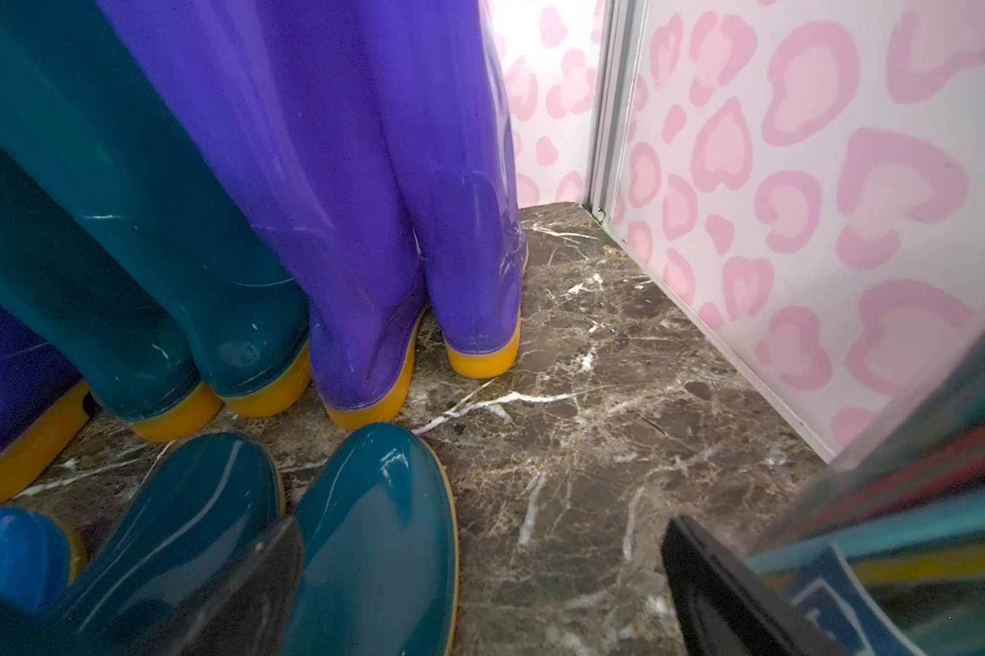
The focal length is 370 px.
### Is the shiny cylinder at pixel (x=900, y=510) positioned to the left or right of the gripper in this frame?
Easy: right.

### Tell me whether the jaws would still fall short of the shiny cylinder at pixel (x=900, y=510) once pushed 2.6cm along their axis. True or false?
false

